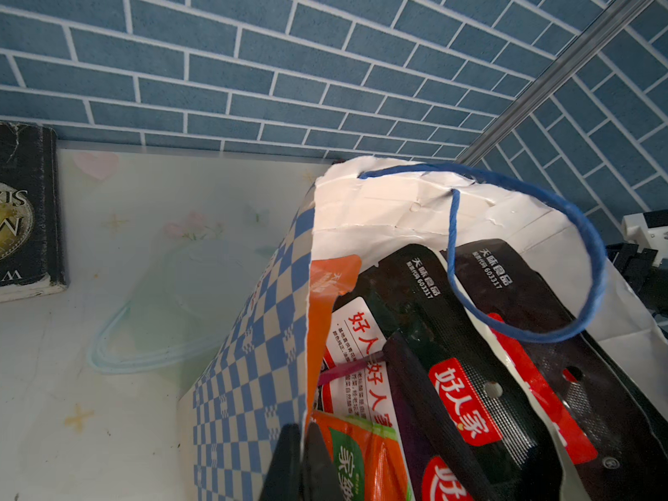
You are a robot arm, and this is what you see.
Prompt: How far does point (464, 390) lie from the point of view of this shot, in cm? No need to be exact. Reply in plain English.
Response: The camera sees point (464, 390) at a depth of 17 cm.

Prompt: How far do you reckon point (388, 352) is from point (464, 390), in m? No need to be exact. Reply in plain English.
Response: Point (388, 352) and point (464, 390) are 0.05 m apart.

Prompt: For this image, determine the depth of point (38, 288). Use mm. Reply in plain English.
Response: Point (38, 288) has a depth from the camera of 251 mm.

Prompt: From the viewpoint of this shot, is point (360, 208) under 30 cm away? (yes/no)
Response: Yes

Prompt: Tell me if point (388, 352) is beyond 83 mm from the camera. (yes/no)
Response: Yes

